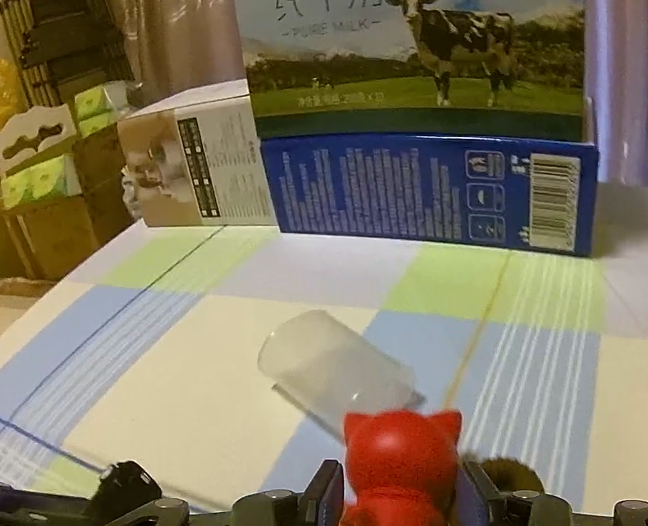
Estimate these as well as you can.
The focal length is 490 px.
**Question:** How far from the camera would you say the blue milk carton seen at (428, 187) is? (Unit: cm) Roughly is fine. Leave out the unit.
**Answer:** 38

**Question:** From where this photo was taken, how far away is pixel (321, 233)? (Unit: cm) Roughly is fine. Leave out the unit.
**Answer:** 44

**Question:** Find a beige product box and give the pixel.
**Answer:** (188, 167)

